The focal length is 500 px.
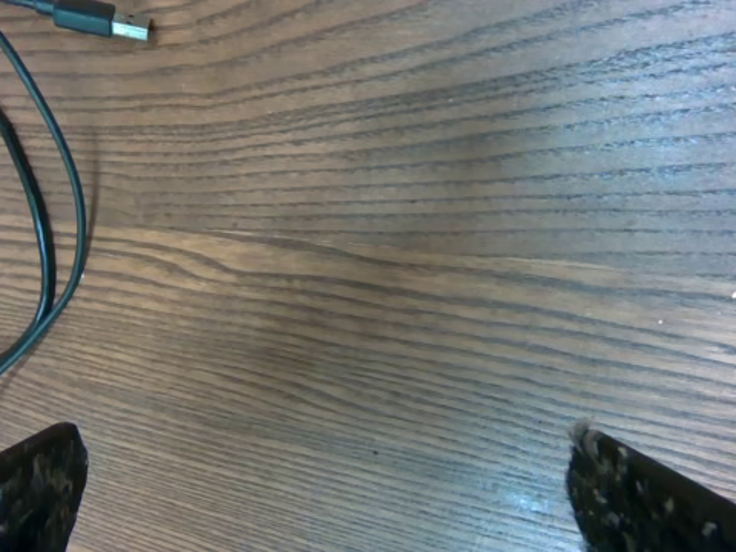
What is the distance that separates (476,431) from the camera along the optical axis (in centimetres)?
17.3

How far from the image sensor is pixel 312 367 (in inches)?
7.28

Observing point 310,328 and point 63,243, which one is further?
point 63,243

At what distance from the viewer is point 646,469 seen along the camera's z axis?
0.260ft

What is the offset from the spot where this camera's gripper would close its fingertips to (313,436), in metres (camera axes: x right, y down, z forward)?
(-0.013, 0.028, 0.095)

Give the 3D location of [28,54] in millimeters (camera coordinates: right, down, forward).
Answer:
(-141, -92, 196)

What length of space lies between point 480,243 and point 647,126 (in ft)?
0.183

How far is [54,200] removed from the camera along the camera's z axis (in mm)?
204

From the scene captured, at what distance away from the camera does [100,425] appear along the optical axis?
0.218 meters

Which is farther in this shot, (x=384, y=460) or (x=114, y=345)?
(x=114, y=345)

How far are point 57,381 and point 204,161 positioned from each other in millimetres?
129

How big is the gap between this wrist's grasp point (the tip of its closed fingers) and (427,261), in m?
0.087

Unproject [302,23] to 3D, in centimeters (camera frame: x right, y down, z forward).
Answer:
(-2.2, -8.5, 16.5)

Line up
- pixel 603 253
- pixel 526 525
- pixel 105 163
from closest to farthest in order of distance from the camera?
1. pixel 603 253
2. pixel 526 525
3. pixel 105 163

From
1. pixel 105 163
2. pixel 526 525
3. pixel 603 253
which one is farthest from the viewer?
pixel 105 163

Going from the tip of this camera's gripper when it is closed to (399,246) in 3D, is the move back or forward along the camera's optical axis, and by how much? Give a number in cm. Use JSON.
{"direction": "forward", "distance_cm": 7.4}

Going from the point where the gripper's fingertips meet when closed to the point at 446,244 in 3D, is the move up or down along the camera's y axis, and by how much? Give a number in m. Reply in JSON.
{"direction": "up", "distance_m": 0.044}

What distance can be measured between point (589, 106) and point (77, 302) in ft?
0.690

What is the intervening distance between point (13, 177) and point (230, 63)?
11.8cm

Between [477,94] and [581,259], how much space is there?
0.060m

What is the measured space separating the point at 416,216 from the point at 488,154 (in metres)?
0.029

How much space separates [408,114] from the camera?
0.530ft

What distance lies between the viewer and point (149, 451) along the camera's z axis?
0.698ft

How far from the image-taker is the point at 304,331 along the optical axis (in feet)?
0.602

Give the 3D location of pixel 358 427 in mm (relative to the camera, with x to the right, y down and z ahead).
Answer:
(-4, 56, 184)

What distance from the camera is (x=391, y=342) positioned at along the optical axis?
0.576 ft

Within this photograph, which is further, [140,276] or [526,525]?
[140,276]
